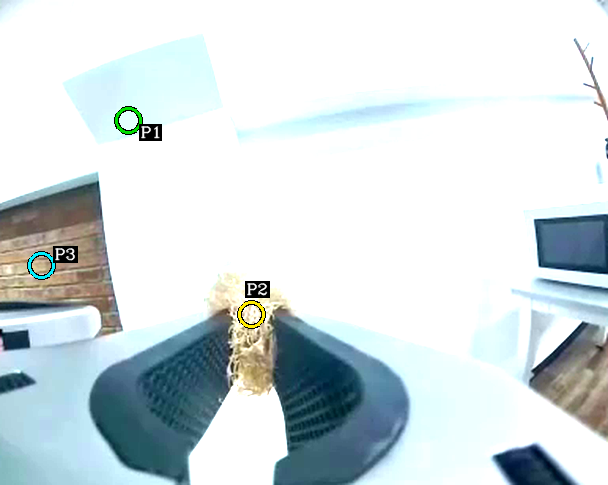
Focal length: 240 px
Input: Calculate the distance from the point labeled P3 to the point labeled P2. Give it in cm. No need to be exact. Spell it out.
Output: One hundred fourteen centimetres
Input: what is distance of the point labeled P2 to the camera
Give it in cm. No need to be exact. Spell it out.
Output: Ten centimetres
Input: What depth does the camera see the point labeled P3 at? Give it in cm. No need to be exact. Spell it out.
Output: Sixty-three centimetres
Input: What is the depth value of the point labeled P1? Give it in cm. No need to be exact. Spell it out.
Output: Forty-six centimetres
